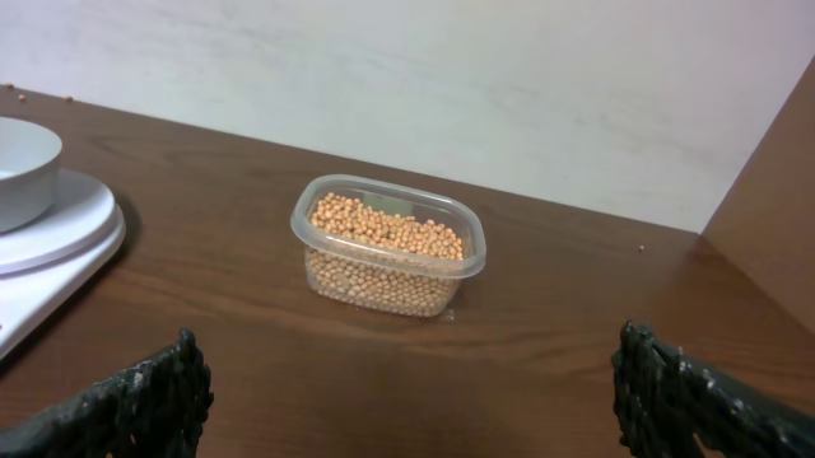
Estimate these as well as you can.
Facing the lens head-on, would the white scale at (55, 249) be off to your right or left? Answer in JSON. Answer: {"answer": "right"}
If I flick the bowl at (29, 141) sideways toward whichever left-or-right border of the image is farthest, does it go right or left? Answer in JSON. Answer: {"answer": "right"}
To centre the bowl at (29, 141) in a zoomed-in view, which direction should the image itself be dragged, left or right? Answer in JSON. Answer: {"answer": "right"}
